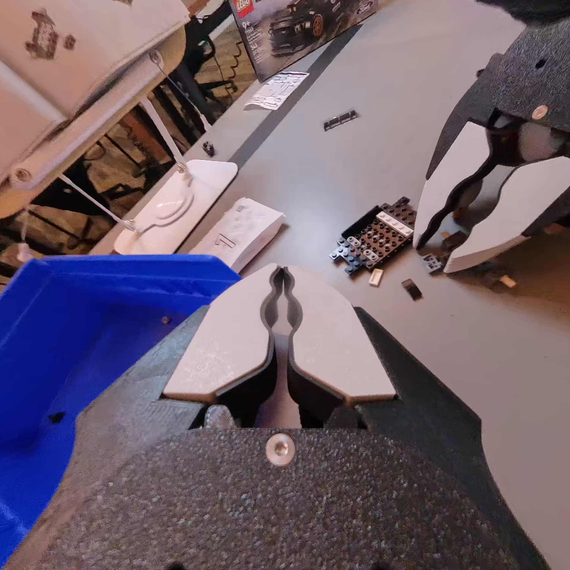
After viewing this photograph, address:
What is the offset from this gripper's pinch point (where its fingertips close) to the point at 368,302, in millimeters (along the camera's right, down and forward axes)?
(76, 25, 69)

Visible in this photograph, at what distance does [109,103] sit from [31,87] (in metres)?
0.060

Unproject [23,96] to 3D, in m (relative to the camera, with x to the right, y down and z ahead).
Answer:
(-0.235, -0.170, 0.215)

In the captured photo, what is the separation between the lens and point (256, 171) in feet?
1.232

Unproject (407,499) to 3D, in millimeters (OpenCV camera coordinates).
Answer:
(22, 38, 43)

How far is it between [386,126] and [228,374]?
36.5 cm

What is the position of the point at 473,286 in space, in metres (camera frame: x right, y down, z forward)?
(0.147, 0.001, 0.187)

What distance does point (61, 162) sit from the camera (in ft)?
0.826

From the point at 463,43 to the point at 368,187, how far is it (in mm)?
274

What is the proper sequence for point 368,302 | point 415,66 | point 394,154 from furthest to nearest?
point 415,66 > point 394,154 > point 368,302

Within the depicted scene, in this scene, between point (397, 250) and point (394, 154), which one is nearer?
point (397, 250)

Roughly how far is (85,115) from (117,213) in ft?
6.857

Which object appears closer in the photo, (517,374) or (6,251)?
(517,374)

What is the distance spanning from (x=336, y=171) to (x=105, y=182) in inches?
128.84

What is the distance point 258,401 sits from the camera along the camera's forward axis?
0.075 m

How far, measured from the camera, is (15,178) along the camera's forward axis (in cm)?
23.0

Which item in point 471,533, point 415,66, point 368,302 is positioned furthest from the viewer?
point 415,66

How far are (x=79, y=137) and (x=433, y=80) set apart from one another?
0.435m

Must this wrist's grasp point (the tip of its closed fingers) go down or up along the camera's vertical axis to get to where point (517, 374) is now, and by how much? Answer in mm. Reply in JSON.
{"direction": "down", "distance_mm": 67}

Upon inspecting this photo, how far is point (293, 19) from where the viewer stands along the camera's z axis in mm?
454

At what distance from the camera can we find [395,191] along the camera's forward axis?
257 mm

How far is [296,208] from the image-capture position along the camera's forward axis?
302 mm

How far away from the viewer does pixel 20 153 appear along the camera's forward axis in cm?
22.6

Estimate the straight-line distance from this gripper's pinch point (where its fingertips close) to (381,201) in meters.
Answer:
0.176

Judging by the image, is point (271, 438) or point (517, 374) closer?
point (271, 438)

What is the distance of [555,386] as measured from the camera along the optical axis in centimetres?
14.5

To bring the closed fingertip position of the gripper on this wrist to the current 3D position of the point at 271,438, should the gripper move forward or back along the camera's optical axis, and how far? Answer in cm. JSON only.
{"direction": "back", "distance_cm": 9.3}
